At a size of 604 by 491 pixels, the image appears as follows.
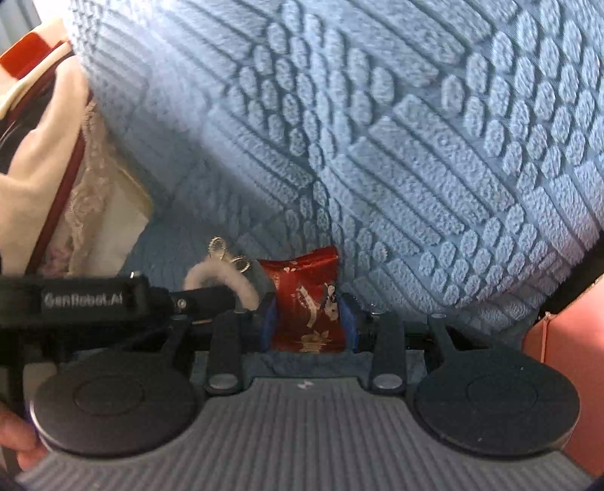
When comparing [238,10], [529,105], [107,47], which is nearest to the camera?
[529,105]

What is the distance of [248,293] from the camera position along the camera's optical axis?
13.9cm

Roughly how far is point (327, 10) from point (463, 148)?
0.268 ft

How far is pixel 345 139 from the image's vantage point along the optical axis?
0.412 ft

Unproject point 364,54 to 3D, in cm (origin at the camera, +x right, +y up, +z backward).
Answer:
(2.4, 7.3, -9.7)

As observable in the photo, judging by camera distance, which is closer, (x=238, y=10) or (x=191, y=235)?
(x=238, y=10)

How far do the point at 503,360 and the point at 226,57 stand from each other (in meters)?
0.167

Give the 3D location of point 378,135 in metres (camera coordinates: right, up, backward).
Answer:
(0.032, 0.043, -0.118)

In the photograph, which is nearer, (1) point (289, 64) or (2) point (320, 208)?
(1) point (289, 64)

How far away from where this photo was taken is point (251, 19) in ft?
0.327

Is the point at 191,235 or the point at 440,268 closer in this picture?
the point at 440,268

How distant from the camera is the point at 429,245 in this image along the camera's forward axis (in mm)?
128

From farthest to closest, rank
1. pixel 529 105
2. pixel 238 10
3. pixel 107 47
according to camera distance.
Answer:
pixel 107 47
pixel 238 10
pixel 529 105

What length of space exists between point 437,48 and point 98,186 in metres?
0.237

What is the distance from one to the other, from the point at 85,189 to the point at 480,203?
0.838 feet

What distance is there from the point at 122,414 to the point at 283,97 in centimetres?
13.8

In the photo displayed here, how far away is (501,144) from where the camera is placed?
9.3 cm

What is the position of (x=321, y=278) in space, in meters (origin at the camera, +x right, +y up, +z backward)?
(0.007, -0.021, -0.128)

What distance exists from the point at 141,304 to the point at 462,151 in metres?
0.159

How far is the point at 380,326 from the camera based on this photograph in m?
0.085

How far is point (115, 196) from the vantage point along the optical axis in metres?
0.194

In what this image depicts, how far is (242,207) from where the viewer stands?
0.163 meters

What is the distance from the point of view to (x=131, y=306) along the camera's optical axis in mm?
106
